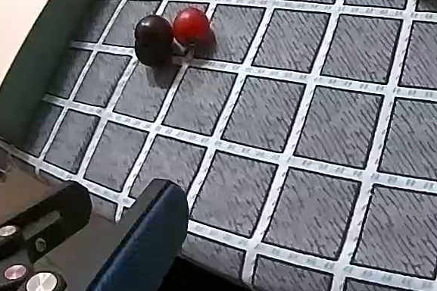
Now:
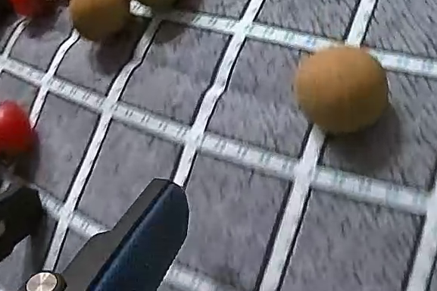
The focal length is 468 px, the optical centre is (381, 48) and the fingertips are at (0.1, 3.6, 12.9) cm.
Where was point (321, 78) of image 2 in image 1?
out of view
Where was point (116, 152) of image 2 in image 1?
[281, 27]
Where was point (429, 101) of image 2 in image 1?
out of view
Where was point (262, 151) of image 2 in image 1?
[382, 8]
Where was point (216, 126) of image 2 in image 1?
[351, 1]
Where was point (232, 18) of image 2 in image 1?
out of view
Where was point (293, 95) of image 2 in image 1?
out of view
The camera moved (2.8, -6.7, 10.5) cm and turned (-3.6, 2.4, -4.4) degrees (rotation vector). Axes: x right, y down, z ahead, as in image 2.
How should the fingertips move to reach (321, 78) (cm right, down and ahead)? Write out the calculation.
In image 1: out of view, so can't triangulate
Depth ~ 12.6 cm
Right of the camera = (x - centre x) * depth / focal length = (321 - 381) * 12.6 / 468 = -1.6 cm
Down from the camera = (y - centre y) * depth / focal length = (78 - 48) * 12.6 / 468 = 0.8 cm
Offset = (right, down, depth) - fingertips = (-1.6, 0.8, 12.6) - (0.1, 3.6, 12.9) = (-1.7, -2.8, -0.3) cm
Is that point where the fingertips would close? no
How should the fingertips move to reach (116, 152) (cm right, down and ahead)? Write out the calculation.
In image 1: (281, 27)
Lens distortion: too large to triangulate
Depth ~ 13.7 cm
Right of the camera ~ -9.0 cm
Down from the camera ~ 3.5 cm
Offset = (right, down, depth) - fingertips = (-9.0, 3.5, 13.7) - (0.1, 3.6, 12.9) = (-9.1, -0.1, 0.8) cm
Is that point where the fingertips would close? no
